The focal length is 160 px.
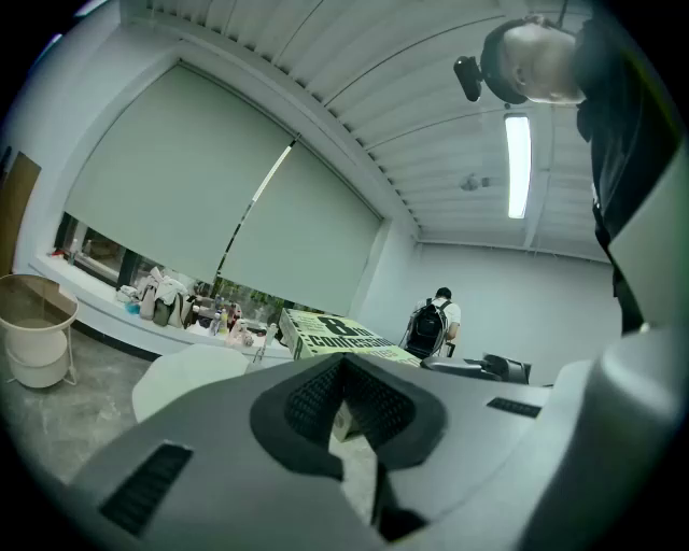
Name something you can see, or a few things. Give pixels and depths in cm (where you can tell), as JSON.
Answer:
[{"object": "seat", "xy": [190, 377]}, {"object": "book", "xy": [334, 336], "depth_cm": 25.2}]

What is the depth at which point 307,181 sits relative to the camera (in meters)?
1.69

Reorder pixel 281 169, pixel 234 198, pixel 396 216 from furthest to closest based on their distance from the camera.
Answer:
pixel 396 216 → pixel 281 169 → pixel 234 198

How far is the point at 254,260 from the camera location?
148.2 cm

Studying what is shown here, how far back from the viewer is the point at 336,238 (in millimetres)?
2077

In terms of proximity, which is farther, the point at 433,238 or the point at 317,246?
the point at 433,238

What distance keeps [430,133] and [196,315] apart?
285.7 centimetres

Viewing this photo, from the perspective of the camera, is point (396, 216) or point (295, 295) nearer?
point (295, 295)

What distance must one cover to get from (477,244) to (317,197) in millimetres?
2662

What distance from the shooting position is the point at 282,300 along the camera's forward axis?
186.7 cm

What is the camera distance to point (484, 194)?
62.18 inches

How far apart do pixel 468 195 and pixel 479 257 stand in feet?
3.88

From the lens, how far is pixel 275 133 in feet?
4.37

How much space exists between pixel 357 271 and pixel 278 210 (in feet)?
4.57

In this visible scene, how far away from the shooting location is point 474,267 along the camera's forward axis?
2366 mm

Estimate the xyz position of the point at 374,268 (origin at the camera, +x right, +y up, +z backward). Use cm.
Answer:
(44.2, 9.7, -242.0)

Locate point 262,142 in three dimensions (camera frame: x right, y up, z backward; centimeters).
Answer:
(-84.5, 135.8, -128.2)

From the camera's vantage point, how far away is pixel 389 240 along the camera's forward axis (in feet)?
8.16
